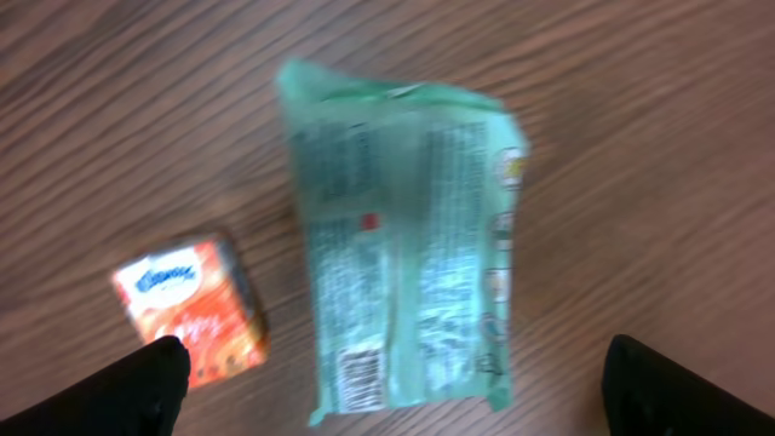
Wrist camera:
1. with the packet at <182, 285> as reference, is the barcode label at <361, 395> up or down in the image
down
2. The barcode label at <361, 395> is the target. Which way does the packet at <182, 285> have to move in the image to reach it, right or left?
right
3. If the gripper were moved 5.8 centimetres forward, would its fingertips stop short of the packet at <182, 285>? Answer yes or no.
yes
